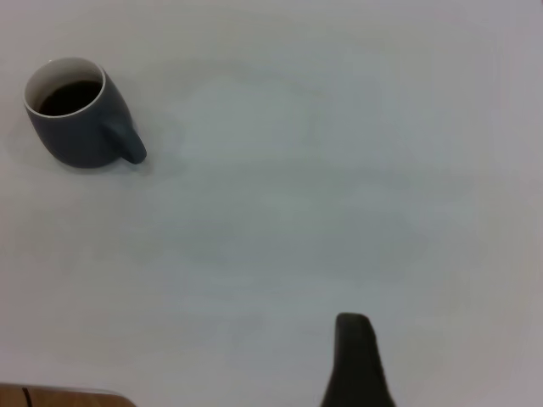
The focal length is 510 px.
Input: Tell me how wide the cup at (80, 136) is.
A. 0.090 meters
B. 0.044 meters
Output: A
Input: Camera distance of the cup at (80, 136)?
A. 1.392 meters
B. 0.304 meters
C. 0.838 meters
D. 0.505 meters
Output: D
